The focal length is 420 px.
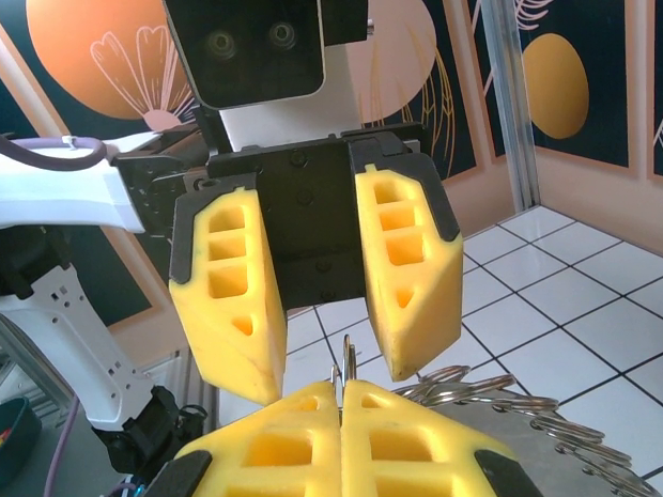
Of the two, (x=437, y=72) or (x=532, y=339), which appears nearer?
(x=532, y=339)

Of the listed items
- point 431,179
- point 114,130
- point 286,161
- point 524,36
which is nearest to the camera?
point 431,179

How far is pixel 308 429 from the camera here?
7.0 cm

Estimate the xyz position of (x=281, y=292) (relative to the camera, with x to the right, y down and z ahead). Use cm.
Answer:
(-2.1, 1.8, 17.5)

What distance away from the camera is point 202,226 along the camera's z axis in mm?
126

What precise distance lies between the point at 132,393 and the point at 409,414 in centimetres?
50.4

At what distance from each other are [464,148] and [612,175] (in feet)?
0.860

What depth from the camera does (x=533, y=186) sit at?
0.875 m

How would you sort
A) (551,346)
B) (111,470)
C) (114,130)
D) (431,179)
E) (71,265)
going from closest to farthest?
(431,179) → (71,265) → (551,346) → (111,470) → (114,130)

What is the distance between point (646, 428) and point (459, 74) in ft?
2.048

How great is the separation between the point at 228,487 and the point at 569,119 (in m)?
0.818

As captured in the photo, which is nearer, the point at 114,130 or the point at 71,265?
the point at 71,265

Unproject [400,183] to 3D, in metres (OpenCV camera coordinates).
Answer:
(0.022, -0.020, 0.132)

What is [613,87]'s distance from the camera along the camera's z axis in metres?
0.604

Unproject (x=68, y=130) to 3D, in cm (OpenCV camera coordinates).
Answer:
(-41.6, -18.6, 66.4)

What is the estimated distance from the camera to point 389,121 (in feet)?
2.574

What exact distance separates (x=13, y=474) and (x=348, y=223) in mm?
816

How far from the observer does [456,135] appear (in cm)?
82.4

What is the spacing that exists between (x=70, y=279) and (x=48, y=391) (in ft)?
1.513

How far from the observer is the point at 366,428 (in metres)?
0.070

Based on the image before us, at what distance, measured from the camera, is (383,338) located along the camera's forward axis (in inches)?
4.23

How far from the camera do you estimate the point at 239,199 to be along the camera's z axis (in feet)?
0.441
